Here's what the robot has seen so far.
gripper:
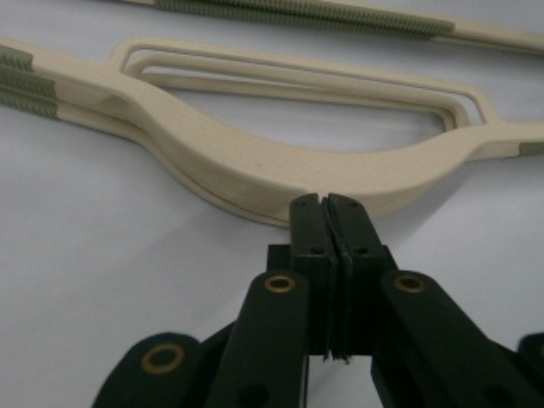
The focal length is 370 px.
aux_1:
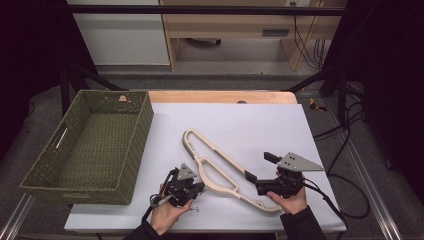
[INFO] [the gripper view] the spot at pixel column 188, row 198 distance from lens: 5.7 inches
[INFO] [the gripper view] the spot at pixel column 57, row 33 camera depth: 6.9 inches
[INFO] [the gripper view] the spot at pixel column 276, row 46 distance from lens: 7.4 inches
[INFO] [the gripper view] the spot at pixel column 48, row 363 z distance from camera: 4.5 inches
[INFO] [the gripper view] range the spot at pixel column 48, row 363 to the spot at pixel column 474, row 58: 9.5 inches
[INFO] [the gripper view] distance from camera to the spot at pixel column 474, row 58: 8.0 inches
